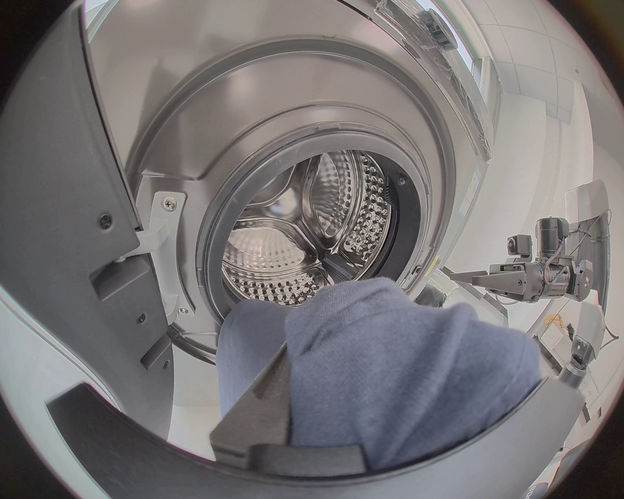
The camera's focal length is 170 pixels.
- How far does pixel <306, 253> lie from the point of view of this shot?
A. 0.840 metres B. 0.241 metres C. 0.554 metres D. 0.366 metres
- C
- I'd like the distance from the camera to the drum at <306, 234>.
A. 0.975 metres B. 1.884 metres C. 0.504 metres
- C
- Along the viewing direction, how far away is pixel <267, 105>?
A. 0.093 metres B. 0.141 metres
- A
- I want the one farther from the camera, pixel <234, 114> or pixel <272, 249>.
A. pixel <234, 114> B. pixel <272, 249>
- B
